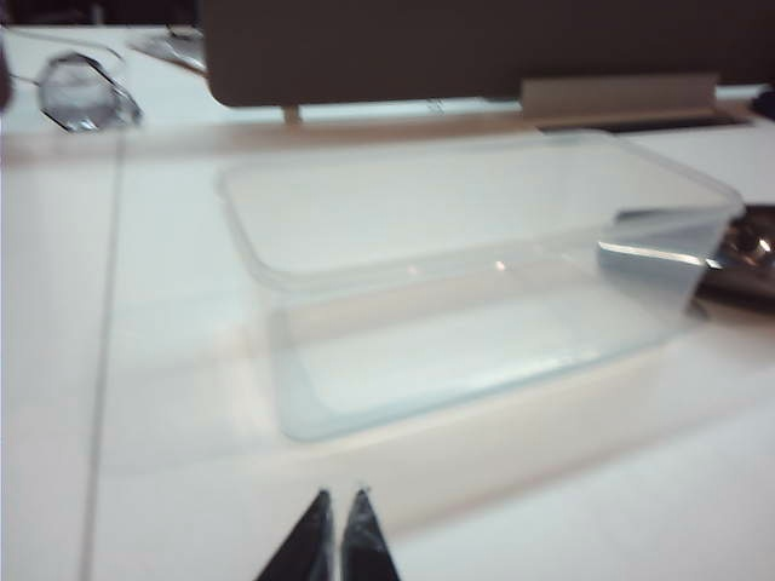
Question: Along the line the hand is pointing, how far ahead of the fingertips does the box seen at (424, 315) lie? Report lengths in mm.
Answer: 259 mm.

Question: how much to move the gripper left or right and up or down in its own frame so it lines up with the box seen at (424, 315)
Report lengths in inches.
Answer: 1.0 in right, 4.7 in down.

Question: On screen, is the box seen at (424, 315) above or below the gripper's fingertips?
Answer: Above.

